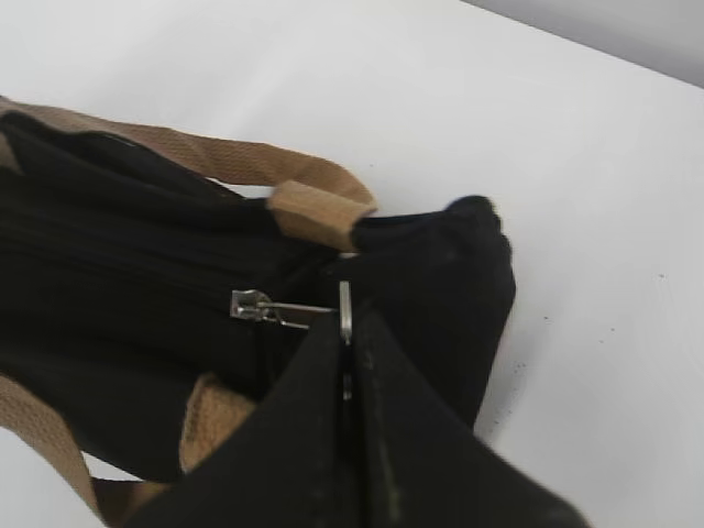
Query: Distance of the surface at (614, 122) from camera < 140mm?
Result: no
Query: What depth would a depth sensor at the camera report for the surface at (217, 486) in mm? Just the number.
Result: 61
Query: In three-dimensional space, how far apart are the surface at (565, 84) and the surface at (509, 124) in mm? Just the number.
Result: 44
